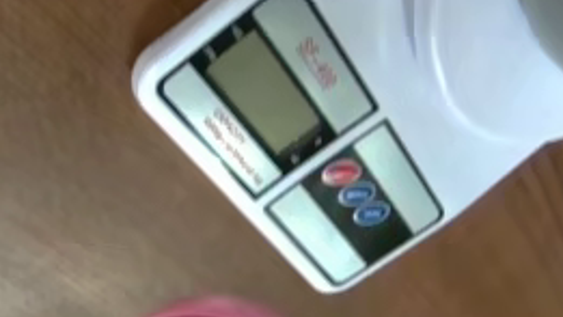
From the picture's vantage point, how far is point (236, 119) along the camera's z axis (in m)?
0.248

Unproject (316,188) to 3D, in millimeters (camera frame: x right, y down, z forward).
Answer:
(12, 12, 283)

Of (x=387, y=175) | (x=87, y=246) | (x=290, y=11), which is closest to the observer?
(x=290, y=11)

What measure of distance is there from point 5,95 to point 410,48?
0.140 meters

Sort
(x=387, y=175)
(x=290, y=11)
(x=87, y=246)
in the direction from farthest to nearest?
1. (x=387, y=175)
2. (x=87, y=246)
3. (x=290, y=11)

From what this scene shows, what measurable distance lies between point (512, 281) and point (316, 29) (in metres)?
0.235

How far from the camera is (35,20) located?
0.696 feet

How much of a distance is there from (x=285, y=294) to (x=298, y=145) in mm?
94

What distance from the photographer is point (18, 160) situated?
0.756 feet

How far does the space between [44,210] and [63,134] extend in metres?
0.031

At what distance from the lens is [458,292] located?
0.396m

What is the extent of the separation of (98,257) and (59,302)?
0.026 meters

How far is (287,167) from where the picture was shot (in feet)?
0.887

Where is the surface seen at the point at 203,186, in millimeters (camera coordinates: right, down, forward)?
(-31, 11, 276)

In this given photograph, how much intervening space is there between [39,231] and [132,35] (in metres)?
0.080

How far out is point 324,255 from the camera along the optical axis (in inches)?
12.06

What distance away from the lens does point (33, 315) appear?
26.5cm

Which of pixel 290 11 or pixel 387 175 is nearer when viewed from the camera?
pixel 290 11

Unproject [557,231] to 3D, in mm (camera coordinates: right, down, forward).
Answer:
(143, 41, 410)

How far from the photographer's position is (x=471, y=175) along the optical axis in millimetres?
313

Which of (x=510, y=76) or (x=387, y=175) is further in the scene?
(x=387, y=175)

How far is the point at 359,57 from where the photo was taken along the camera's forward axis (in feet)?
0.834

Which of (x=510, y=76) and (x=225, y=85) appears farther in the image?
(x=510, y=76)
